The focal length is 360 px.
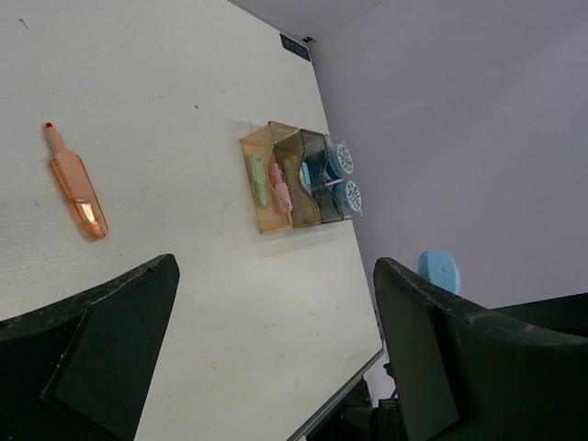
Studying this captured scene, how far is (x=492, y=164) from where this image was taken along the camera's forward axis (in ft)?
2.273

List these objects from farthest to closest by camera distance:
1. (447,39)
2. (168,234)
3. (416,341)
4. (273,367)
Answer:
(447,39)
(273,367)
(168,234)
(416,341)

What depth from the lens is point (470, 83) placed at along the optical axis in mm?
702

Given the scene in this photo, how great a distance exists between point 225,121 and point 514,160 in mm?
537

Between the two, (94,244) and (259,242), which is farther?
(259,242)

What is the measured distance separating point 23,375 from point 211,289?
395 millimetres

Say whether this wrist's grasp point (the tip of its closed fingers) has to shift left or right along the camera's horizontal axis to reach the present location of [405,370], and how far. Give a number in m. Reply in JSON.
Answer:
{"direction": "right", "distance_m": 0.042}

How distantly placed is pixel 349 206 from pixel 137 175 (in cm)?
37.2

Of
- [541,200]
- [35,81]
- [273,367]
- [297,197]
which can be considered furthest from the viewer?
[541,200]

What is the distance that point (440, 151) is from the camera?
0.745 meters

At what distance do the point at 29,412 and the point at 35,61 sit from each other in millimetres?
388

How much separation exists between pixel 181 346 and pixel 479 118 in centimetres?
67.0

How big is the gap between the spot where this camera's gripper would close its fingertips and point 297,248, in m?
0.471

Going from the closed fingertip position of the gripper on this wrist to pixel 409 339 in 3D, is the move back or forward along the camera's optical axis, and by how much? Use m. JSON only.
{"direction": "back", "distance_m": 0.043}

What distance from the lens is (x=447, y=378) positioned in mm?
80

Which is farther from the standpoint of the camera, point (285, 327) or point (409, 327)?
point (285, 327)

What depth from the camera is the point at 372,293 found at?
0.819 meters

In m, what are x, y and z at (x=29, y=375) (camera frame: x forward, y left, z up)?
(0.067, 0.048, -0.028)

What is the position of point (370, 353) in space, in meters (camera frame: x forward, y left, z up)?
(0.741, -0.172, -0.267)

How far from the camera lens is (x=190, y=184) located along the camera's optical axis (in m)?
0.464

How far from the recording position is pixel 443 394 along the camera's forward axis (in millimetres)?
83

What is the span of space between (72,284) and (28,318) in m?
0.284

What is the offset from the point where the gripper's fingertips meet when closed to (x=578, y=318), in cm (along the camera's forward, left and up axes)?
(3.3, -15.4, -3.2)

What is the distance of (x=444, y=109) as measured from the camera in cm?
73.4

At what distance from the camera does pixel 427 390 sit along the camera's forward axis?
92 millimetres

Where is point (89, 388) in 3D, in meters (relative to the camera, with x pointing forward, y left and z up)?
(0.086, 0.048, -0.040)

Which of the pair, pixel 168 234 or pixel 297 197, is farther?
pixel 297 197
